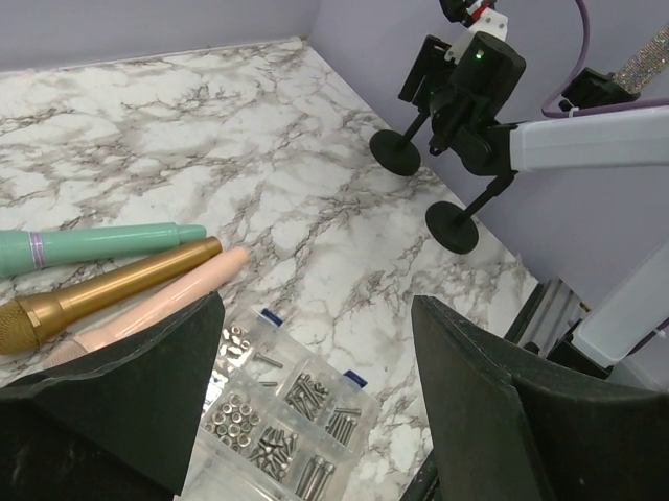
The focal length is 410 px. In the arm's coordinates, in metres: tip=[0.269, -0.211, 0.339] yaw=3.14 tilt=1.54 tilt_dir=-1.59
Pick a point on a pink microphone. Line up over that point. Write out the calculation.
Pink microphone: at (210, 276)
Going straight down, the gripper lands at: (188, 466)
Offset right in the picture ≈ -0.019 m, ignoring height (the point only appears right of the landing spot because of the viewpoint)
Offset up in the picture ≈ 0.190 m
Picture right, in the arm's axes = (cos(yaw), sin(yaw)) = (cos(3.14), sin(3.14)) = (-1.000, 0.002)
Picture up, in the arm's axes = (-sin(yaw), cos(yaw)) = (-0.002, -1.000)
Move = offset right * picture right + offset up * picture up = -0.019 * (-1.000, 0.002) + 0.190 * (-0.002, -1.000) = (0.019, -0.190) m
Target = tip + move = (0.269, -0.211) + (0.019, -0.190) = (0.288, -0.401) m
Distance to move = sqrt(0.019^2 + (-0.190)^2) = 0.191 m
Already lined up (within 0.02 m)? 0.191 >= 0.02, so no
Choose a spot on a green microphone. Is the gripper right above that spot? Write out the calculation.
Green microphone: at (26, 251)
Going straight down, the gripper lands at: (188, 466)
Offset right in the picture ≈ -0.190 m
Offset up in the picture ≈ 0.161 m
Picture right, in the arm's axes = (cos(yaw), sin(yaw)) = (cos(3.14), sin(3.14)) = (-1.000, 0.002)
Picture up, in the arm's axes = (-sin(yaw), cos(yaw)) = (-0.002, -1.000)
Move = offset right * picture right + offset up * picture up = -0.190 * (-1.000, 0.002) + 0.161 * (-0.002, -1.000) = (0.190, -0.161) m
Target = tip + move = (0.269, -0.211) + (0.190, -0.161) = (0.459, -0.372) m
Distance to move = sqrt(0.190^2 + (-0.161)^2) = 0.249 m
Lined up (within 0.02 m)? 0.249 >= 0.02, so no
